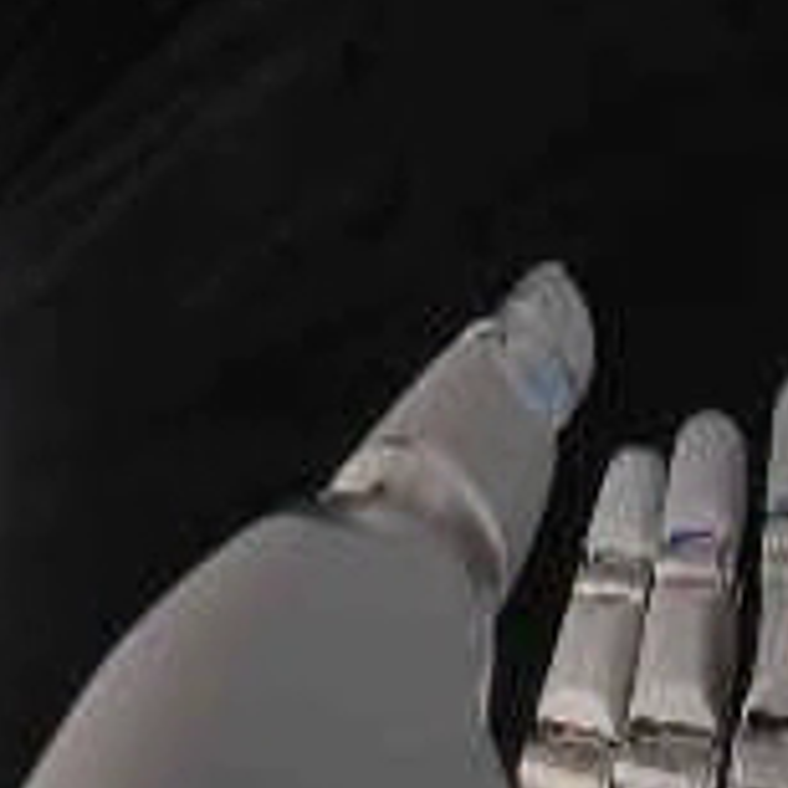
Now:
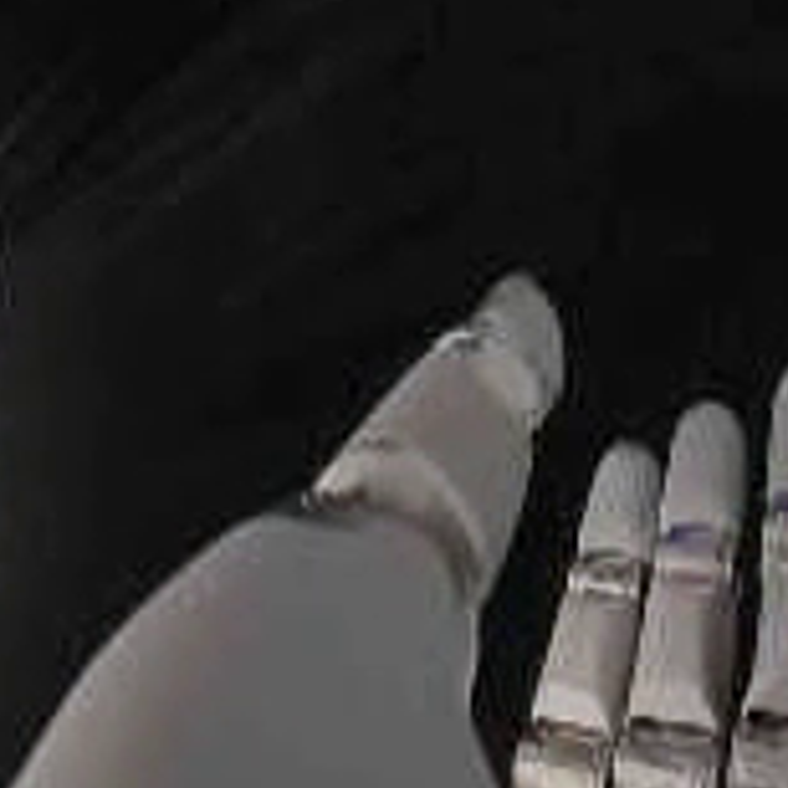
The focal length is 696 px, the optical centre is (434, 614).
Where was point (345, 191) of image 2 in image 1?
[287, 195]
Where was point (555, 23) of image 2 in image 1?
[494, 21]
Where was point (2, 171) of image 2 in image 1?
out of view
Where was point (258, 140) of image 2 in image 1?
[201, 148]
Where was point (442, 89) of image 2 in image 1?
[383, 90]
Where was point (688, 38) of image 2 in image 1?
[625, 31]
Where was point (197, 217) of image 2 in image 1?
[141, 227]
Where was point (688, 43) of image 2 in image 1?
[625, 36]
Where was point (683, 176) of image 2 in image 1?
[621, 166]
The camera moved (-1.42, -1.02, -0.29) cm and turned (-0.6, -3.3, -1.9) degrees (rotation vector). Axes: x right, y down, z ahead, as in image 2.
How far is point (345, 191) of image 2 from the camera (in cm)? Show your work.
Same point in image 1: (287, 195)
Lens distortion: too large to triangulate
Depth ≈ 91.7 cm
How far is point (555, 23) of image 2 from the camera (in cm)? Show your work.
Same point in image 1: (494, 21)
Lens distortion: too large to triangulate
Depth ≈ 80.9 cm
